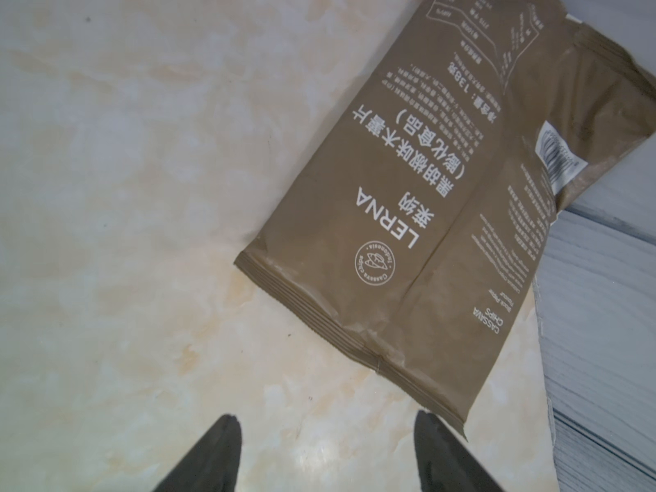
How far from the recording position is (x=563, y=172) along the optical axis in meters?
0.23

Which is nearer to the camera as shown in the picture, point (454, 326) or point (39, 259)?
point (39, 259)

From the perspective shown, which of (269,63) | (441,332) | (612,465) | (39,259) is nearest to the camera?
(39,259)

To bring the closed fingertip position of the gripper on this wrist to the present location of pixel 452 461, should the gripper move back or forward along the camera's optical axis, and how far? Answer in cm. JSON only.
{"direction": "back", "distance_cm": 2.6}

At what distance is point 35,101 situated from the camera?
137 mm

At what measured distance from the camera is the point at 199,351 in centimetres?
15.7

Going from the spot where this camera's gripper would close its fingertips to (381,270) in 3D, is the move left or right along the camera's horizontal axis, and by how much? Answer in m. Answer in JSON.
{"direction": "right", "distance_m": 0.034}

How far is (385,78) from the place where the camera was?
18.2cm

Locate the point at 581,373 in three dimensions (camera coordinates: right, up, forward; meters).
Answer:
(0.234, -0.110, 0.246)

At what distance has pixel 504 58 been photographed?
0.654 ft

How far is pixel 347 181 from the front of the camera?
0.17m

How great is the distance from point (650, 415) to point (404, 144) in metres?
0.30

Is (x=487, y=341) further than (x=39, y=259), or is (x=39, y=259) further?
(x=487, y=341)

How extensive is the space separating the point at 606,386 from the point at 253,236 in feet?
1.07

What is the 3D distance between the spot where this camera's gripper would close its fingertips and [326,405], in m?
0.10

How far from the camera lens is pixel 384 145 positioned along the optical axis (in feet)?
0.57

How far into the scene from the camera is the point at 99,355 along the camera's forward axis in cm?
14.3

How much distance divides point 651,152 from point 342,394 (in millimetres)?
280

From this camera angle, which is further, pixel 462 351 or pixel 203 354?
pixel 462 351

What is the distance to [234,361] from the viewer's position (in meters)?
0.16

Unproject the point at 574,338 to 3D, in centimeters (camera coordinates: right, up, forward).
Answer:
(22.6, -8.0, 24.7)

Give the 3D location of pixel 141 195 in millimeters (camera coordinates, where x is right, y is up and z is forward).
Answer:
(-100, 25, 150)

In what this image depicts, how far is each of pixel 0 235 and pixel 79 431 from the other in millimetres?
99

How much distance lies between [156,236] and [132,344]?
56 millimetres

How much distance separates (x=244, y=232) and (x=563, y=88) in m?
0.26

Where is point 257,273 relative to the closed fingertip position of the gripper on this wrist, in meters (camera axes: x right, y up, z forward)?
(-0.041, 0.041, 0.064)

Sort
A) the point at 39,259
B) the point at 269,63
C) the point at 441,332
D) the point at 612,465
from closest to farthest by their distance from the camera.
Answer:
the point at 39,259 < the point at 269,63 < the point at 441,332 < the point at 612,465
